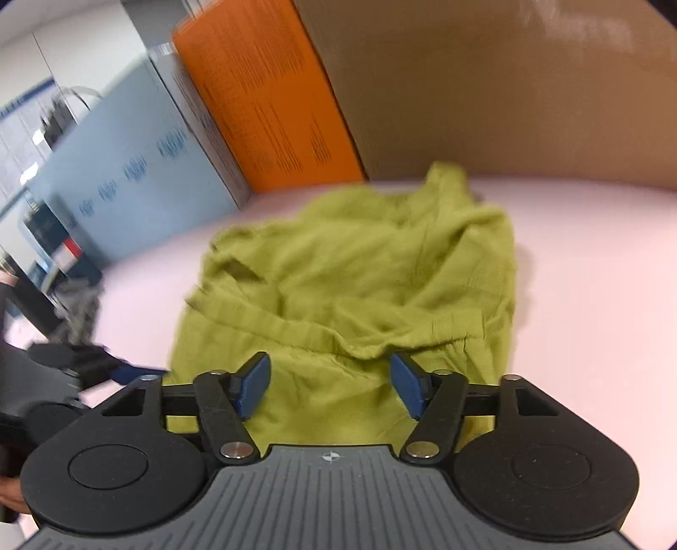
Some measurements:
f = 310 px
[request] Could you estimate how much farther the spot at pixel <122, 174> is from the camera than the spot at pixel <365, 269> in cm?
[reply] 17.0 cm
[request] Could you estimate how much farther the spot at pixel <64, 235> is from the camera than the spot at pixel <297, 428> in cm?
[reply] 27.4 cm
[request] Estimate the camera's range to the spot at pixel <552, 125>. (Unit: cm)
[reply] 20.6 cm
